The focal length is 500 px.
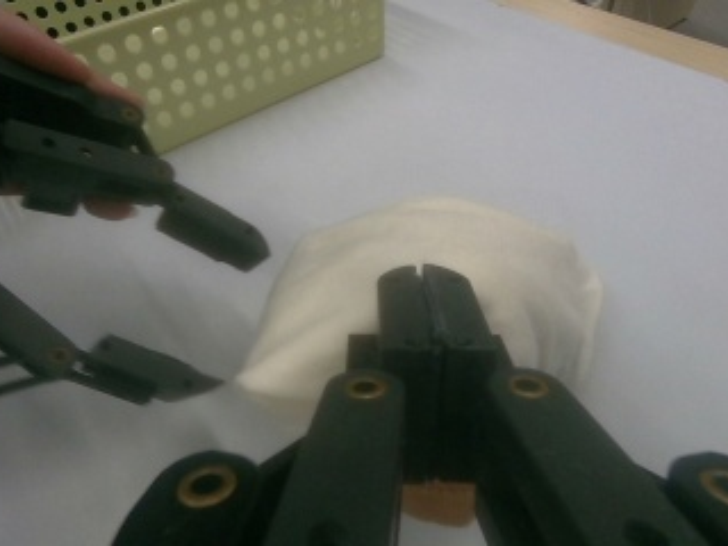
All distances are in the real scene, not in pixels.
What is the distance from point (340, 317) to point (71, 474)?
0.133 meters

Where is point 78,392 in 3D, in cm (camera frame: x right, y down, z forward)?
(-11.8, 5.0, 20.7)

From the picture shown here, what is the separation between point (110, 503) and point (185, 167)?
0.654 ft

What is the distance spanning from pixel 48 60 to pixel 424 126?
212 millimetres

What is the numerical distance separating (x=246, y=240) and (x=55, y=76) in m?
0.082

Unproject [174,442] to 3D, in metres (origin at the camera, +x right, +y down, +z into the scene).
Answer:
(-0.072, 0.064, 0.188)

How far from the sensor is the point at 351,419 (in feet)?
0.207

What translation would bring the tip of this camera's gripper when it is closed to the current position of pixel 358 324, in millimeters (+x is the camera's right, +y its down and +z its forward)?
(-13, 6, 7)

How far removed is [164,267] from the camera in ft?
0.824

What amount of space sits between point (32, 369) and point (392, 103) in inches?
10.62

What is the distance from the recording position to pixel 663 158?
0.912 feet

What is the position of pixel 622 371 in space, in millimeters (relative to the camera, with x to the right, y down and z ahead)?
(101, 39, 191)

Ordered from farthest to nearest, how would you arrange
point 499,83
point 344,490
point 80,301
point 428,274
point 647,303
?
point 499,83 > point 80,301 > point 647,303 > point 428,274 > point 344,490

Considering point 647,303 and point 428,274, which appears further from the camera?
point 647,303

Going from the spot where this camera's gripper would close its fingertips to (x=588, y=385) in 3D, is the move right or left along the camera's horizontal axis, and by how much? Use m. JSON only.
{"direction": "right", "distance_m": 0.075}

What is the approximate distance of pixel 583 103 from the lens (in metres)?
0.322

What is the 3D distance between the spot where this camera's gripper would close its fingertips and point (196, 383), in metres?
0.088

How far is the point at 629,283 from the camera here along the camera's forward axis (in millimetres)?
220

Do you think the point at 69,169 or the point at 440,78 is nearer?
the point at 69,169

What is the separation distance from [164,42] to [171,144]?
0.063 m

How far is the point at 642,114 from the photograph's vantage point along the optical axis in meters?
0.309

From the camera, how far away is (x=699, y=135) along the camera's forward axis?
0.953ft

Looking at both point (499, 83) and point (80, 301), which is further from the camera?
point (499, 83)

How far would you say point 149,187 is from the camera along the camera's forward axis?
6.80 inches

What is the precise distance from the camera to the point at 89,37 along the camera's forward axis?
0.254m

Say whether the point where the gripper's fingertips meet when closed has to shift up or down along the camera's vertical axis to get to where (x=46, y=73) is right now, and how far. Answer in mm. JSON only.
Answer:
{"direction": "up", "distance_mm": 72}

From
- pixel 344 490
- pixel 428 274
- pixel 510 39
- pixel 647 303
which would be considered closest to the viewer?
pixel 344 490
